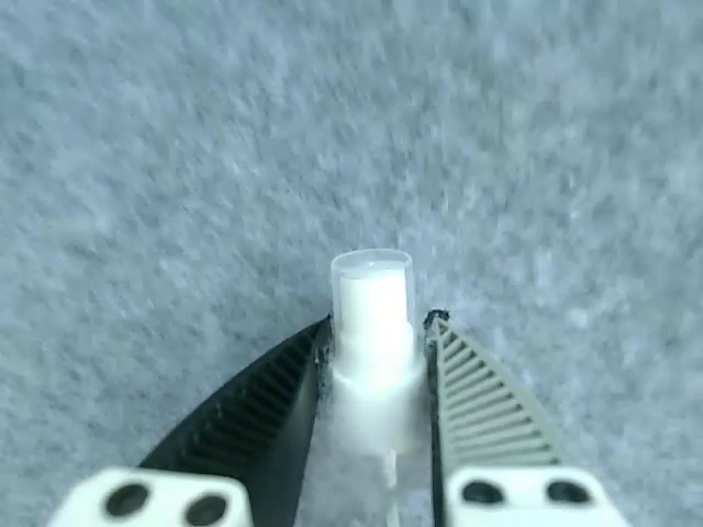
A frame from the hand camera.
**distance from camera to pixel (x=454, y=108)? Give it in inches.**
Approximately 4.7 in.

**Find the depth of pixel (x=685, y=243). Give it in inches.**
Approximately 4.8 in.

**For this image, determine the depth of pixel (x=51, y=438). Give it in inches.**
Approximately 6.3 in.

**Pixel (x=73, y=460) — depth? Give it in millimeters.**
Approximately 161 mm.

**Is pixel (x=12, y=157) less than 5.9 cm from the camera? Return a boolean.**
False

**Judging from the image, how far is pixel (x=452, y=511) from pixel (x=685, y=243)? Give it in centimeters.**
Approximately 9.2 cm.

